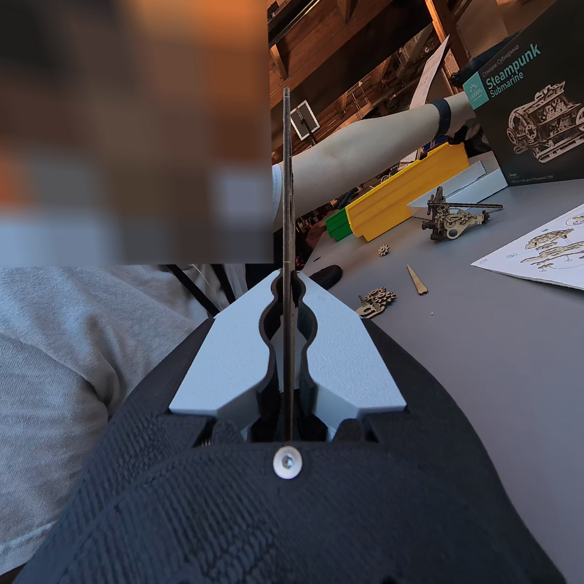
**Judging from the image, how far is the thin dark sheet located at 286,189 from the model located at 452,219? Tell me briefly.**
About 31.6 centimeters, straight-line.

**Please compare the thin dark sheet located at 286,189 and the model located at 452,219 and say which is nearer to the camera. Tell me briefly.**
The thin dark sheet is nearer.

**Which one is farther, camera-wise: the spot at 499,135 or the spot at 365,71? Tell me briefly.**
Looks like the spot at 365,71.

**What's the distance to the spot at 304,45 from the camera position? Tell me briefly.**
I'd say 419.1 centimeters.

